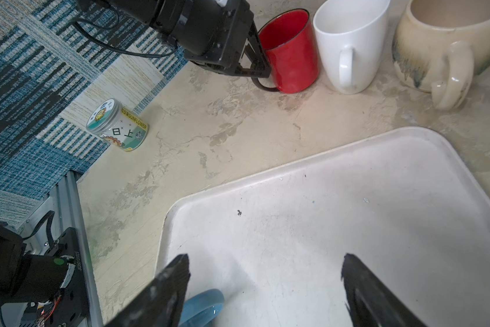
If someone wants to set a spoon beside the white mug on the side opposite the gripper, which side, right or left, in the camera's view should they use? right
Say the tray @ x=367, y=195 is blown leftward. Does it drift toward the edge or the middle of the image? the middle
